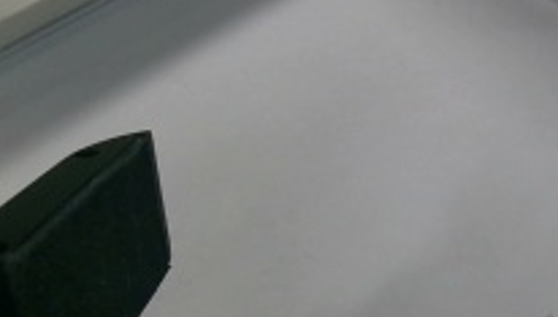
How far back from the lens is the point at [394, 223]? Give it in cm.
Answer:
16.9 centimeters from the camera.
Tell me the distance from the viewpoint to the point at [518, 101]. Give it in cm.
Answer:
Around 18.9 centimeters.
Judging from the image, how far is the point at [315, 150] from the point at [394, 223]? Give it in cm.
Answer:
3.6 centimeters or so.
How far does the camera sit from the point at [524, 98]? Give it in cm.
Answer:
Looks like 19.0 centimeters.
